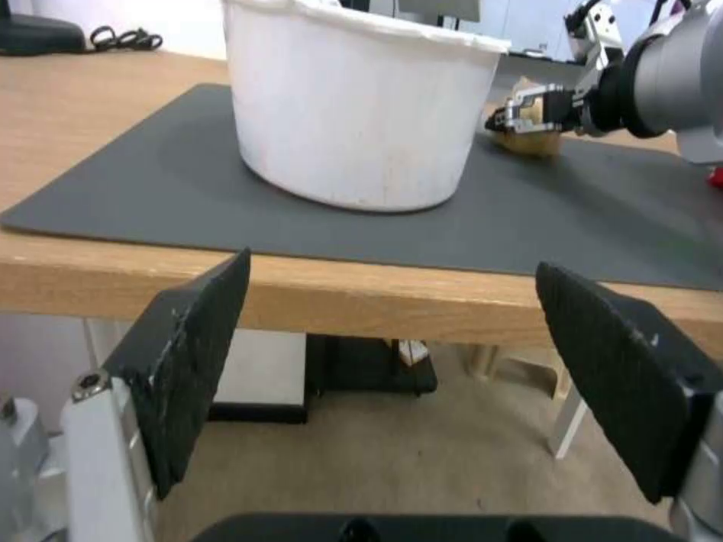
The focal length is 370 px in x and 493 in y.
Which one is more distant from the lens: the ball located at [535, 142] or the white bowl located at [356, 112]? Answer: The ball.
What's the 3D distance the ball located at [535, 142] to the white bowl located at [356, 112]? Measure in centimetres. No need to be exact. Say it as you would aloud. Answer: Thirty-two centimetres.
If I'm looking through this camera, how far away is the surface at [662, 118]? Measure in centimetres. No need to be exact. Say it as you would aloud. Answer: Thirty-one centimetres.
In this picture, how far from the camera is the surface at [22, 305]? Measure in centimetres. No need to be exact. Say it as you would aloud. Answer: Nineteen centimetres.
Say the depth of the surface at [75, 146]. Measure in centimetres. No need to be exact. Say it as you would aloud. Answer: Thirty centimetres.
Is the gap between the camera and the surface at [482, 493] smaller than 130 centimetres? (yes/no) Answer: Yes.
Please report the distance between the lens and the surface at [671, 424]. Measure in centimetres. No need to be exact. Say it as you would aloud. Answer: Eight centimetres.
